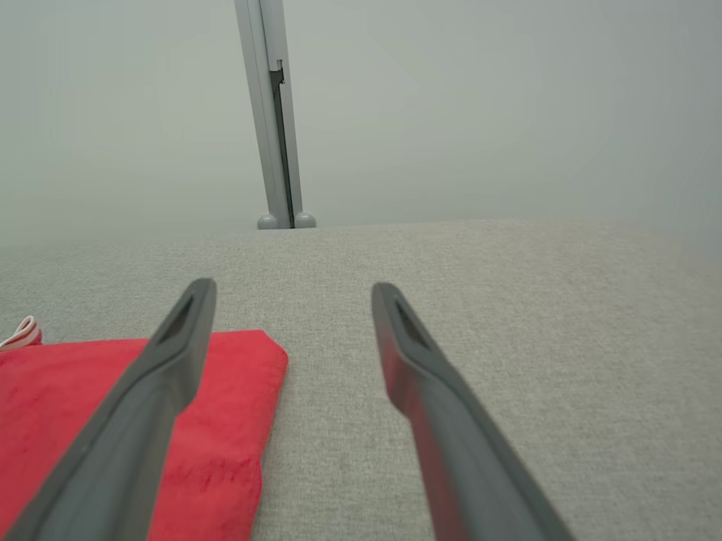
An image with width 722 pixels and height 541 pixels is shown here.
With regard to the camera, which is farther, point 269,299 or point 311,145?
point 311,145

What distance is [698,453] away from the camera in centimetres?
21.9

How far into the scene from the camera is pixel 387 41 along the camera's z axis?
570mm

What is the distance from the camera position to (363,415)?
227 mm

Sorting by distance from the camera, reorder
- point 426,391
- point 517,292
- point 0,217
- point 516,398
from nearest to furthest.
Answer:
point 426,391, point 516,398, point 517,292, point 0,217

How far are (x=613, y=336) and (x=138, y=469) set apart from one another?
0.31 metres

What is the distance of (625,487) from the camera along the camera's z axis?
0.666 feet

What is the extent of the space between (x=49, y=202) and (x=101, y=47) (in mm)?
324

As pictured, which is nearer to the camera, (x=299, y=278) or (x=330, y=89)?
(x=299, y=278)

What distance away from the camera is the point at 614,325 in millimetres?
297

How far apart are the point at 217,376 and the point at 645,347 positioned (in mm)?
270

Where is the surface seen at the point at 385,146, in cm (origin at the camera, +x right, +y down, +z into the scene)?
(3.8, -20.1, 65.5)

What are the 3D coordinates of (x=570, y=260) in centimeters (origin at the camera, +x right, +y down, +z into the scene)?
(17.6, -0.9, 36.6)

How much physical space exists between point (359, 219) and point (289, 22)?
0.33m

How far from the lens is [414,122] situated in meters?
0.63

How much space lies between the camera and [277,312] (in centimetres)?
29.8

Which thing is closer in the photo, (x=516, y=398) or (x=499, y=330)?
(x=516, y=398)

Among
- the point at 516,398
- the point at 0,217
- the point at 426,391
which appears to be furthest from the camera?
the point at 0,217

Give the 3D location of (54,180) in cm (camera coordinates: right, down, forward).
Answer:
(-56.9, -17.1, 65.7)

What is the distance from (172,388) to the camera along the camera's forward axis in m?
0.07

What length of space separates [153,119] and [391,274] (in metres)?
0.52

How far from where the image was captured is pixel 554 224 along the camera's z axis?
433mm

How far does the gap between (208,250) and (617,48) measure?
61.3cm
